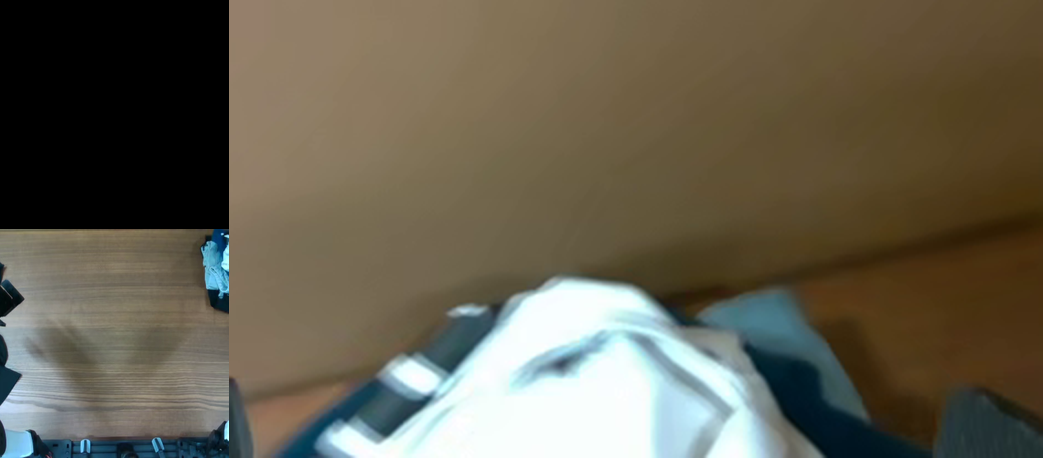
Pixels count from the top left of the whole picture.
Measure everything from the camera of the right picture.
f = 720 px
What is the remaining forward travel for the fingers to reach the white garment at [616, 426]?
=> 72 mm.
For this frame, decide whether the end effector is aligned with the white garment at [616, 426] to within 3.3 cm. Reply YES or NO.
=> NO.
